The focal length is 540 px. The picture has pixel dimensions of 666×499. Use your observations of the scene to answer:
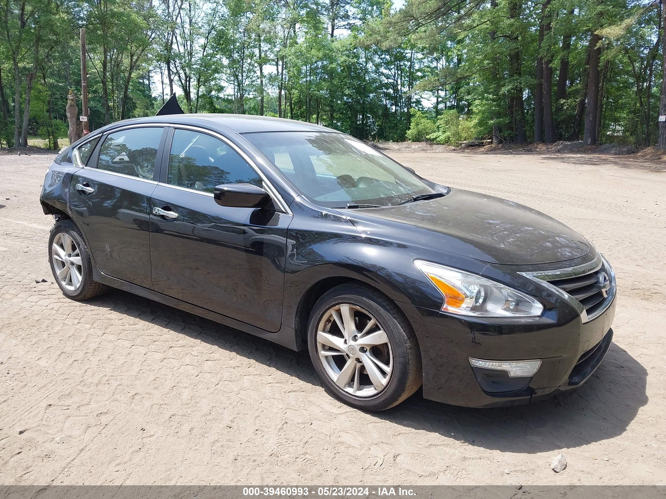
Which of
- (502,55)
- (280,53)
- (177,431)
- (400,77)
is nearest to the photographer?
(177,431)

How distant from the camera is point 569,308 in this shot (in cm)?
283

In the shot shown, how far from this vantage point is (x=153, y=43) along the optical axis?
49094 millimetres

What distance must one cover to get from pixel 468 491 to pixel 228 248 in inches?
82.2

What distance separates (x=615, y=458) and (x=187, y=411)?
2.36 m

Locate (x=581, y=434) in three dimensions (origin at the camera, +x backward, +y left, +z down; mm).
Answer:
(-2969, -1380, 1027)

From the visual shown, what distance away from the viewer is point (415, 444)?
2.87m

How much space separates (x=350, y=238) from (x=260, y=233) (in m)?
0.67

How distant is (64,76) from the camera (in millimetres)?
60750

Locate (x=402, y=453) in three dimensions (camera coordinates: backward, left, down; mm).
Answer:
(-2789, -362, 1063)

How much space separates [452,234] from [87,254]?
332cm

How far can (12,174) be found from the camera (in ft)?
58.4

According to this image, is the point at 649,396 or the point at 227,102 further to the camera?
the point at 227,102

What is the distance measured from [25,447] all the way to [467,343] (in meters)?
2.39

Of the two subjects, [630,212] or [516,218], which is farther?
[630,212]

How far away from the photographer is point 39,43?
38312 millimetres

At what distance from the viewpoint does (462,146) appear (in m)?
34.5

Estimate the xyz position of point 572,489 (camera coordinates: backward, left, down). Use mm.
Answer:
(-2508, -1122, 1127)

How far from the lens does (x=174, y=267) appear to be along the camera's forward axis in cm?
400

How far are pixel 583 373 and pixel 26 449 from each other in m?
3.05

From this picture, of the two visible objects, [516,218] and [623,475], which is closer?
[623,475]

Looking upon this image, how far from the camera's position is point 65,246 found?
4.98m

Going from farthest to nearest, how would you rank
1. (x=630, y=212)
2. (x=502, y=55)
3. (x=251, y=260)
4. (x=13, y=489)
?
1. (x=502, y=55)
2. (x=630, y=212)
3. (x=251, y=260)
4. (x=13, y=489)
